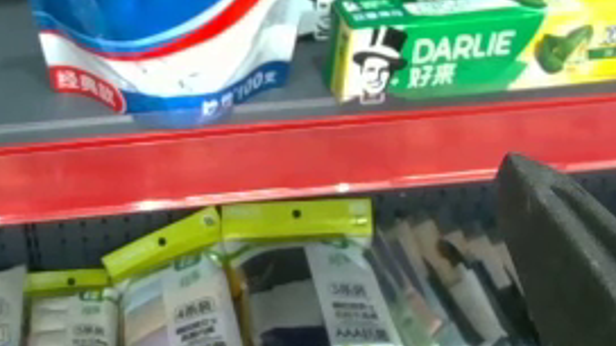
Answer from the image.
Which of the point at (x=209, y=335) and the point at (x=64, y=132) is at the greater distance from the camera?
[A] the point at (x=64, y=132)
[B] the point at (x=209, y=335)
[B] the point at (x=209, y=335)
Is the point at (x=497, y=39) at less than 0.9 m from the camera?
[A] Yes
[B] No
[A] Yes
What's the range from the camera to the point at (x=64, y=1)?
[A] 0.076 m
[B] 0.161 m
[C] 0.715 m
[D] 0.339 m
[D] 0.339 m
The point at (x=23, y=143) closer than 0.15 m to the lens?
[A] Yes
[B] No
[B] No
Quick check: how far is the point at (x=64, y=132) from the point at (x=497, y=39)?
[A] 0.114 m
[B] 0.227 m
[B] 0.227 m
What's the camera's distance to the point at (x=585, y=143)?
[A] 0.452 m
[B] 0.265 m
[A] 0.452 m
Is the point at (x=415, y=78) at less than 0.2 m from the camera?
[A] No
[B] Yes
[A] No
